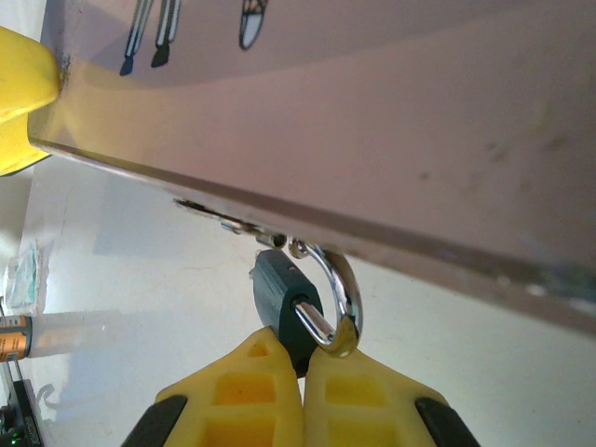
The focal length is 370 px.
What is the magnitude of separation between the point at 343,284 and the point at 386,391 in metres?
0.02

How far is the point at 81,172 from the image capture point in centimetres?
37.0

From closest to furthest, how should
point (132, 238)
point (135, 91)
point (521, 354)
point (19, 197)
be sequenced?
point (135, 91)
point (521, 354)
point (132, 238)
point (19, 197)

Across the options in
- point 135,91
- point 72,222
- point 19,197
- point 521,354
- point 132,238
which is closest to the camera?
point 135,91

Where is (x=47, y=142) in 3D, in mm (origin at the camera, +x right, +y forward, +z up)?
(-77, 112, 25)

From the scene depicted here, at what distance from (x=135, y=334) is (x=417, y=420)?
22.7cm

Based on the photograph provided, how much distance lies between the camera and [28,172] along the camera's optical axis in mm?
544

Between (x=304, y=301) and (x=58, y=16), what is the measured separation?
0.11m

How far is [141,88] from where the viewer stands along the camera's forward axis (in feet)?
0.21

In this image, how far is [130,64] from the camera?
6.8 cm

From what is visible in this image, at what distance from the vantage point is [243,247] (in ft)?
0.56

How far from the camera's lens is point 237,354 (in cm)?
7.9

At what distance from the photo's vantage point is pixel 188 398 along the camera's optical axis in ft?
0.21

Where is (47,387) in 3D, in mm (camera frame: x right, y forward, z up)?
(-261, 379, -172)

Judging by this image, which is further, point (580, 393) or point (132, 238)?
point (132, 238)

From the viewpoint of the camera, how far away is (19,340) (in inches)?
16.69

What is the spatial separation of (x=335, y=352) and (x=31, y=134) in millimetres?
125

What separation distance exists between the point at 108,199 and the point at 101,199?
0.060 ft

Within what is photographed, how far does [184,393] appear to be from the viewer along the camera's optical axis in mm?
67

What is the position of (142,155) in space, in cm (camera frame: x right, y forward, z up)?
(-2.7, 6.3, 1.2)

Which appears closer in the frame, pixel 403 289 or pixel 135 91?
pixel 135 91

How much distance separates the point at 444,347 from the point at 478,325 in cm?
1.2

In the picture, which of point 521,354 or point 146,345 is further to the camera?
point 146,345
